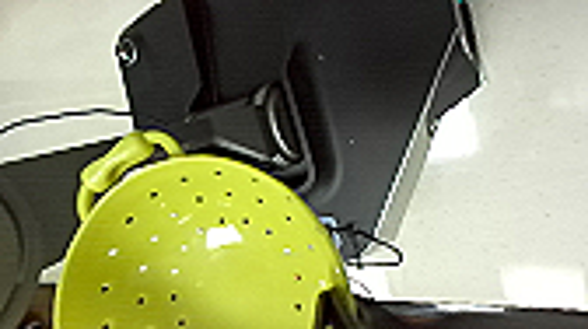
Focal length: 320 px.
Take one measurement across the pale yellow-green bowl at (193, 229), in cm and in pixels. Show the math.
Actual size: about 11.0 cm
Edge pixels: (78, 229), (327, 229)
Size in the image = 327 - 78 = 249 px
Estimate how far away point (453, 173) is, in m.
0.70
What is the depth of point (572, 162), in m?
0.61
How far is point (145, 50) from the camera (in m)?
0.65
